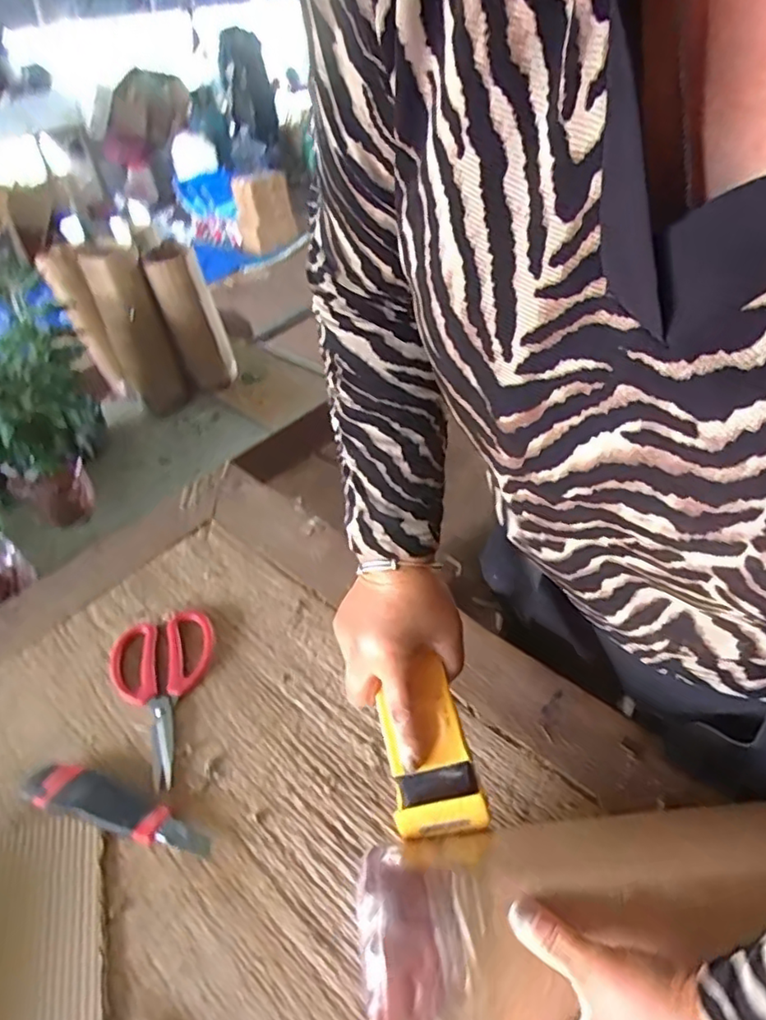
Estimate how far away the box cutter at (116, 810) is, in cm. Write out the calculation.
Opposite edges: (24, 782), (210, 846)
Actual size parallel to the image plane ≈ 17.2 cm
Size in the image = √((210 − 24)² + (846 − 782)²) = 197 px
Focal length ≈ 600 px
Depth = focal length × actual size / size in the image = 600 × 17.2 / 197 = 52.4 cm
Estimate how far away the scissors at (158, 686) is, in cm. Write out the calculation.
Opposite edges: (210, 618), (156, 790)
Actual size parallel to the image plane ≈ 18.5 cm
Size in the image = √((210 − 156)² + (790 − 618)²) = 180 px
Depth = focal length × actual size / size in the image = 600 × 18.5 / 180 = 61.7 cm
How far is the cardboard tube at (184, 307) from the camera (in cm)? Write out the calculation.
Opposite edges: (160, 244), (223, 389)
Actual size parallel to the image plane ≈ 35.3 cm
Size in the image = √((223 − 160)² + (389 − 244)²) = 158 px
Depth = focal length × actual size / size in the image = 600 × 35.3 / 158 = 134.1 cm
